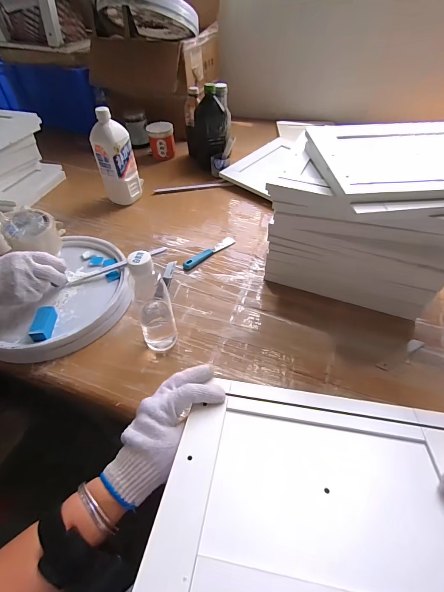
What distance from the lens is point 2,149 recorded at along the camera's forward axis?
78.3cm

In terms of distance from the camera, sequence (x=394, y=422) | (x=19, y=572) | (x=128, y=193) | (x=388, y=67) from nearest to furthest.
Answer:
(x=19, y=572)
(x=394, y=422)
(x=128, y=193)
(x=388, y=67)

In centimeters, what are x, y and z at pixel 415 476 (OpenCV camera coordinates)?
(18.6, 17.3, 29.2)

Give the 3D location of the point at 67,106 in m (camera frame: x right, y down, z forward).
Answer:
(-0.572, -0.700, 1.125)

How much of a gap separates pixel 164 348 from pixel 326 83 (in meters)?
1.692

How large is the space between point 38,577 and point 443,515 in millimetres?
349

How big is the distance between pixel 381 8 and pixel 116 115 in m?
1.162

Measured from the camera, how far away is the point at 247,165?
35.86 inches

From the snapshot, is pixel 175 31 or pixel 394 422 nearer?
pixel 394 422

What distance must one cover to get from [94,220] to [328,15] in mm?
1448

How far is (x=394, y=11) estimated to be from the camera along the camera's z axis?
1.214 metres

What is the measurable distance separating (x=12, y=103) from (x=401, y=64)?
64.73 inches

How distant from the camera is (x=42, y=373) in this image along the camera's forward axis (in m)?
0.493

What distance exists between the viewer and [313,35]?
1445mm

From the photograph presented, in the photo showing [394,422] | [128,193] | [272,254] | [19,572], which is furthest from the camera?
[128,193]

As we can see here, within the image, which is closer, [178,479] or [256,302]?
[178,479]

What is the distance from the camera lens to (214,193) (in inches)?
35.31

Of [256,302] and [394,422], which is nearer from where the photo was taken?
[394,422]

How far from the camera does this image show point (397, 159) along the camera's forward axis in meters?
0.454

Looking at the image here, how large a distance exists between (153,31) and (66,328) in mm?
1082

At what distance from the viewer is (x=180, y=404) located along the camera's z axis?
1.072 feet

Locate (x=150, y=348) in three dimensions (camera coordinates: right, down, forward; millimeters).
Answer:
(-123, 91, 526)

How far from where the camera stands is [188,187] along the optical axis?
35.89 inches
